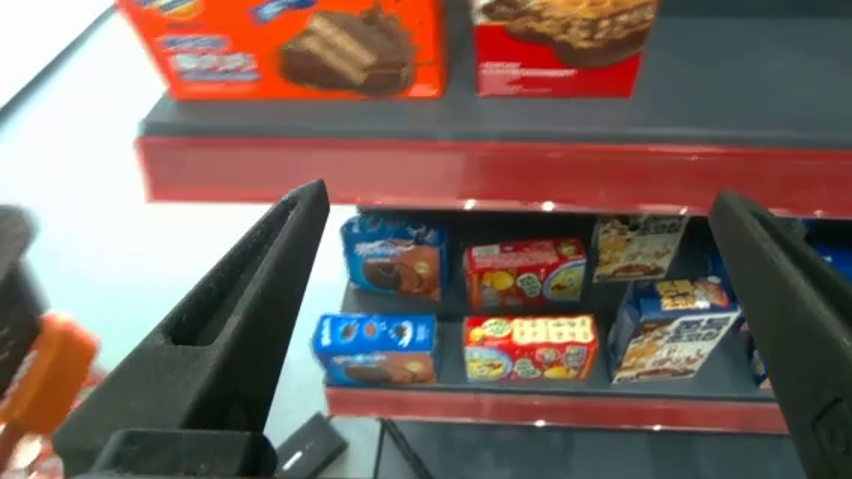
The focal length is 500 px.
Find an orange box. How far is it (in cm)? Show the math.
Pixel: (293, 21)
Edges: (134, 27), (440, 27)
Apparent span = 440 - 134 = 306 px
Real span ~ 16.9 cm
Depth = focal length * real span / apparent span = 500 * 16.9 / 306 = 27.6 cm
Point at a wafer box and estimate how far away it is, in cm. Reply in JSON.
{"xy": [570, 21], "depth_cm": 26.4}
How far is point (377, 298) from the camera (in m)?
0.639
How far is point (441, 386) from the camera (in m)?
0.565
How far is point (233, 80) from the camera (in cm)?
29.5
